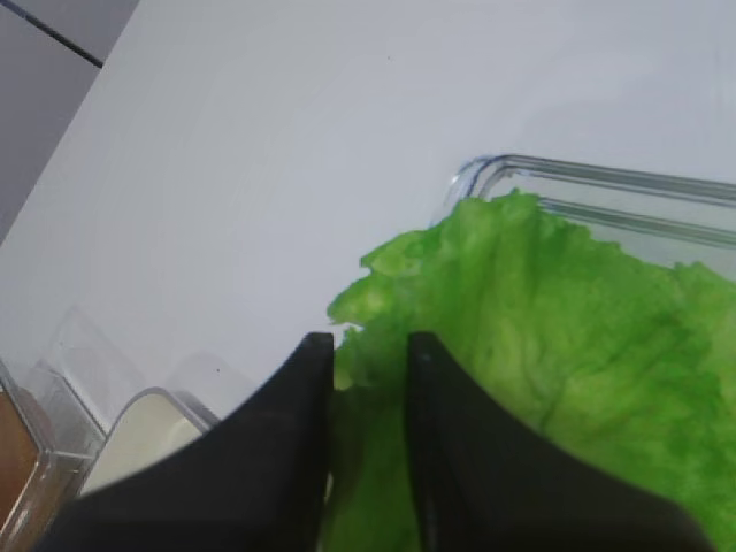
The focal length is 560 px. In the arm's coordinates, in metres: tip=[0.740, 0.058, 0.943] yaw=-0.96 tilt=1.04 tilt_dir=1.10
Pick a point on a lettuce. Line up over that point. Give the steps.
Lettuce: pixel (552, 346)
Where the gripper would land: (369, 373)
Gap right in the picture ≈ 0.025 m
Gap up in the picture ≈ 0.014 m
Picture right, in the arm's axes = (cos(yaw), sin(yaw)) = (cos(-0.96), sin(-0.96)) = (0.574, -0.819)
Picture up, in the arm's axes = (-sin(yaw), cos(yaw)) = (0.819, 0.574)
Move = gap right × picture right + gap up × picture up = 0.025 × (0.574, -0.819) + 0.014 × (0.819, 0.574) = (0.026, -0.012) m
Goal = tip + move = (0.740, 0.058) + (0.026, -0.012) = (0.766, 0.046) m
Length of the move = √(0.026² + (-0.012)²) = 0.029 m
Lined up already (within 0.02 m)? 0.029 ≥ 0.02, so no
